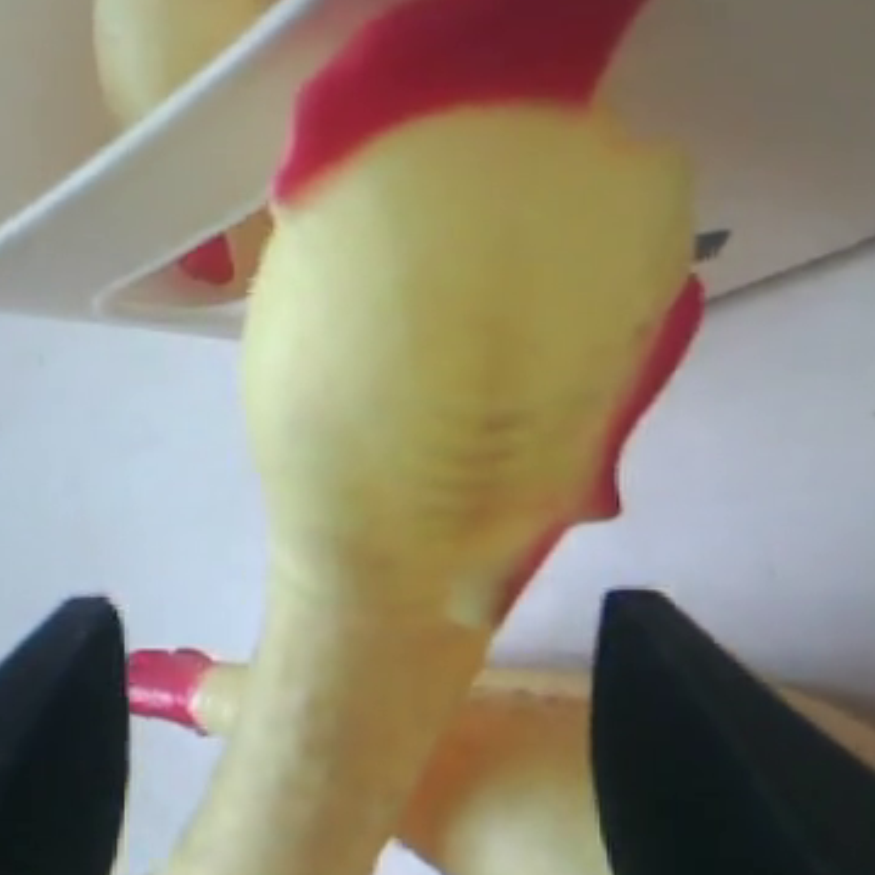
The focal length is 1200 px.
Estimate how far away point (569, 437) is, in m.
0.13
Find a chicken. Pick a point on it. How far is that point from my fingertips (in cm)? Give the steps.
Where the fingertips would meet: at (353, 676), depth ≈ 12.0 cm
Chicken: at (474, 301), depth ≈ 11.8 cm
Ahead = object depth - fingertip depth = 11.8 - 12.0 = -0.2 cm
Right of the fingertips ≈ 1.2 cm
Down from the fingertips ≈ -3.7 cm
Straight-line distance = √(ahead² + right² + down²) = √((-0.2)² + 1.2² + (-3.7)²) = 3.9 cm
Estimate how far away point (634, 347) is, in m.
0.13
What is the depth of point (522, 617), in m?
0.27
